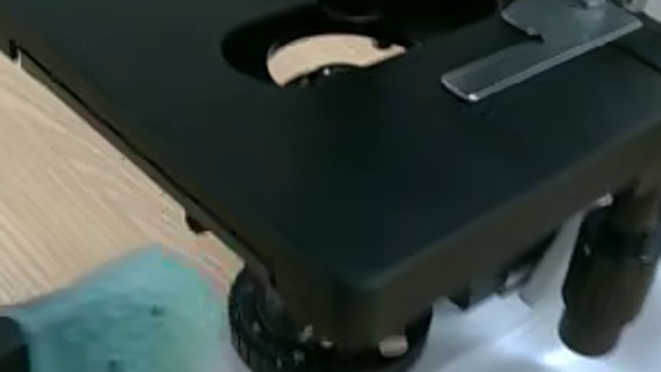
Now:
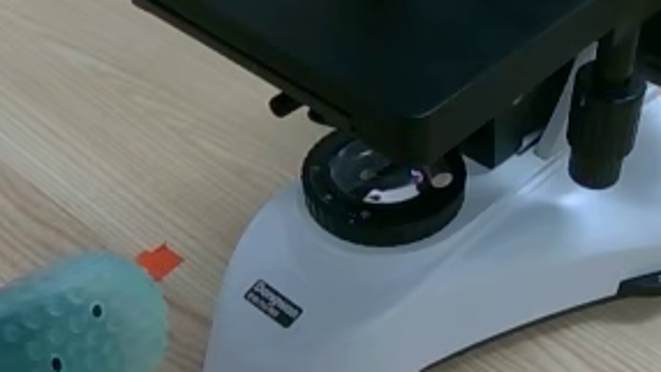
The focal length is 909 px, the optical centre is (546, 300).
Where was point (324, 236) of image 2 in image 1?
out of view
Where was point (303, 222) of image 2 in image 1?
[222, 355]
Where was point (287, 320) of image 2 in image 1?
out of view
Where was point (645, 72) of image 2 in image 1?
out of view
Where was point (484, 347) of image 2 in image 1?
out of view
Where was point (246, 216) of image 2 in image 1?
hidden
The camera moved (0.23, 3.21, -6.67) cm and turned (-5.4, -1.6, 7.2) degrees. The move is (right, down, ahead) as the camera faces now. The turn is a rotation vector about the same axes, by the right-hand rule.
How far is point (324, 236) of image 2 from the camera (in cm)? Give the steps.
Match in image 1: out of view, so can't triangulate
Estimated depth ≈ 35.2 cm
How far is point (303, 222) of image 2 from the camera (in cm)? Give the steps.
Match in image 1: (222, 355)
Lens distortion: small
With the camera's turn undone = (222, 355) rotated by (5.4, 1.6, -7.2) degrees = (255, 307)
Disparity in y = 307 − 222 = 85 px
Pixels from centre = 307 − 300 = 7 px
Depth = (focal length × move down − pixels from centre × move ahead) / disparity = (909 × 3.21 − 7 × (-6.67)) / 85 = (2917.89 − (-46.69)) / 85 = 2964.58 / 85 = 34.9 cm
